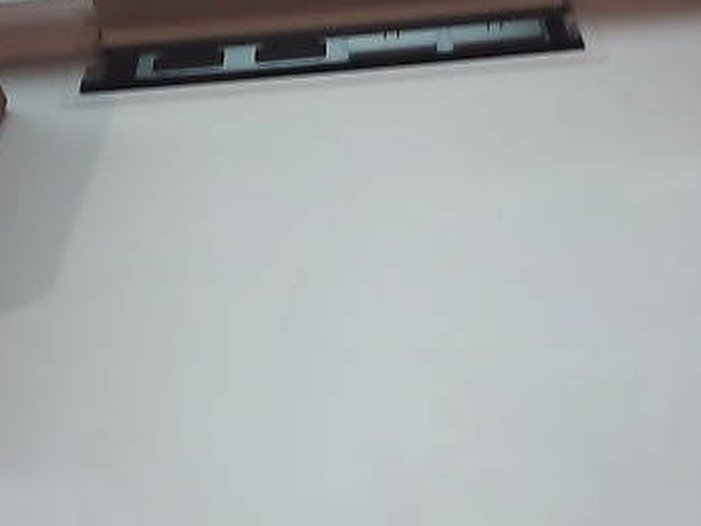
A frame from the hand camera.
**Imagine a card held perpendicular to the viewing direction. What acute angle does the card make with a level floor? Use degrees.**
approx. 46°

